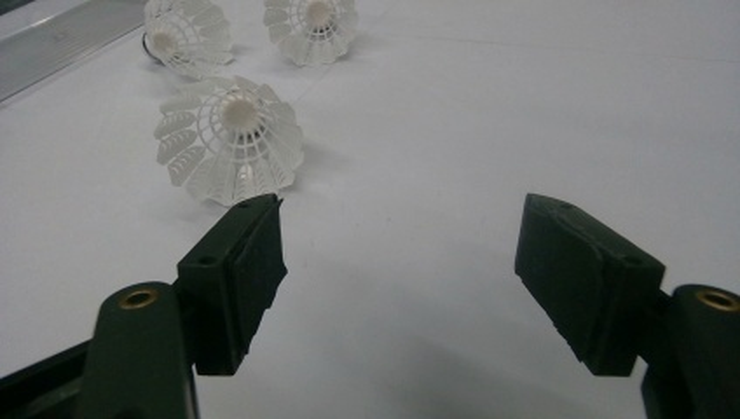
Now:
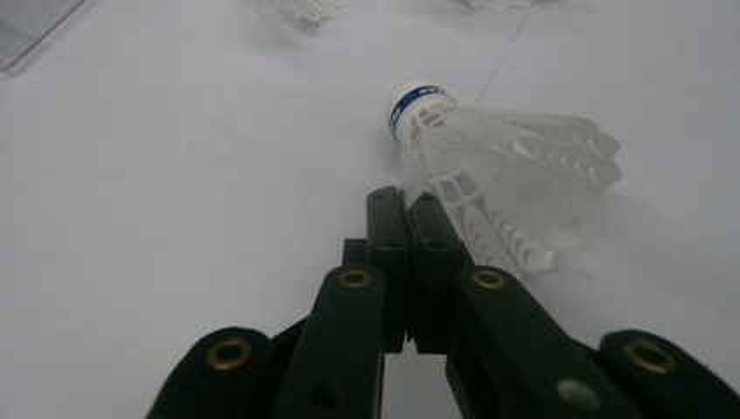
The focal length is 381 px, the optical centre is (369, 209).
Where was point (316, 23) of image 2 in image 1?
[198, 80]
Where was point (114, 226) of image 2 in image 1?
[16, 196]
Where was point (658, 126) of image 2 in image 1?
[393, 111]
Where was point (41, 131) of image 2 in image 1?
out of view
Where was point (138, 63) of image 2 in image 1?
[70, 110]
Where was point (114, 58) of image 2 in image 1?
[54, 109]
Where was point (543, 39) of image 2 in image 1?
[337, 77]
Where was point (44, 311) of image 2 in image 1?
out of view
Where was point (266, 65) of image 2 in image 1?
[158, 104]
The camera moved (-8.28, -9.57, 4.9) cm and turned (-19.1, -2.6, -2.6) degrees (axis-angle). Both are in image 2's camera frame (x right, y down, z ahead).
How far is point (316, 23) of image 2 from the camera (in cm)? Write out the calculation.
Match in image 1: (198, 80)
Lens distortion: small
With the camera's turn undone = (198, 80) rotated by (19.1, 2.6, 2.6) degrees = (197, -91)
Parallax in x = 197 - 316 = -119 px
Pixels from centre = 197 - 369 = -172 px
Depth = (focal length · move right - pixels from centre · move ahead) / parallax = (381 · (-8.28) - (-172) · 4.9) / (-119) = (-3154.68 - (-842.8)) / (-119) = -2311.88 / (-119) = 19.4 cm
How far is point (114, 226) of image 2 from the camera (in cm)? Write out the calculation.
Match in image 1: (16, 196)
Lens distortion: small
With the camera's turn undone = (16, 196) rotated by (19.1, 2.6, 2.6) degrees = (26, 49)
Parallax in y = 49 - 226 = -177 px
Pixels from centre = 49 - 209 = -160 px
Depth = (focal length · move down - pixels from centre · move ahead) / parallax = (381 · (-9.57) - (-160) · 4.9) / (-177) = (-3646.17 - (-784)) / (-177) = -2862.17 / (-177) = 16.2 cm
